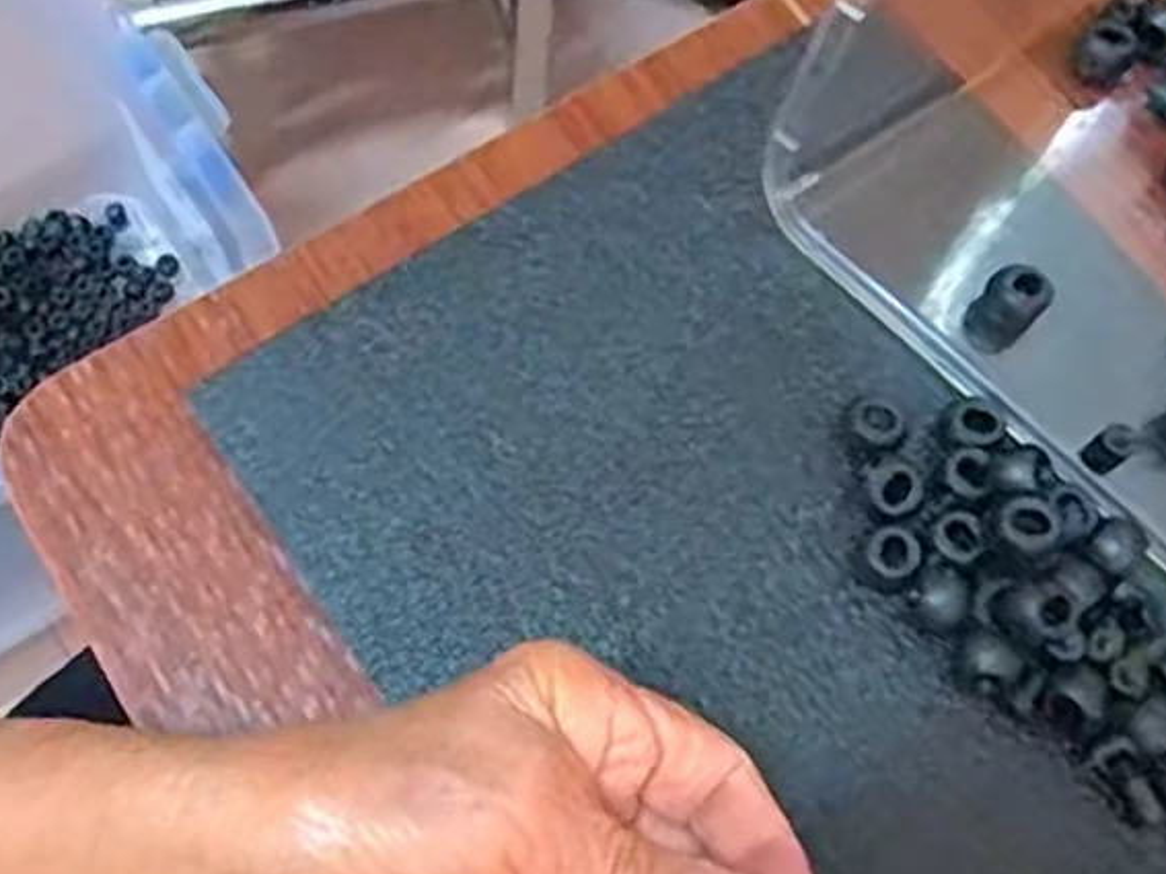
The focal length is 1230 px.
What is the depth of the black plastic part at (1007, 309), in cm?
34.4
